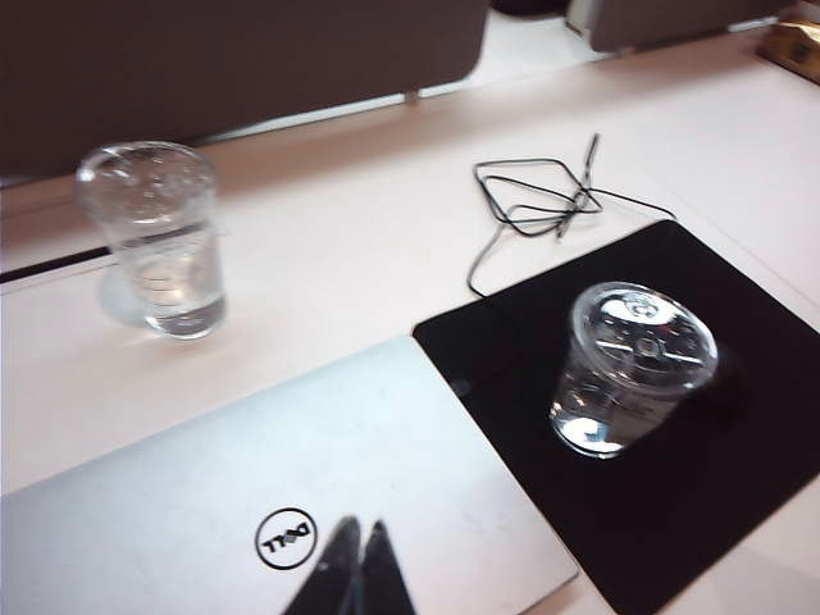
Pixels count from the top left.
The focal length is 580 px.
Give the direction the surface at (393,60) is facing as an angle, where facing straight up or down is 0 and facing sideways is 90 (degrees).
89 degrees
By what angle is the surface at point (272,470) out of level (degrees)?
1 degree
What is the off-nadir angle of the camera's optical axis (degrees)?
41 degrees
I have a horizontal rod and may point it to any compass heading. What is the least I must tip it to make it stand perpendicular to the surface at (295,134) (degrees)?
90 degrees
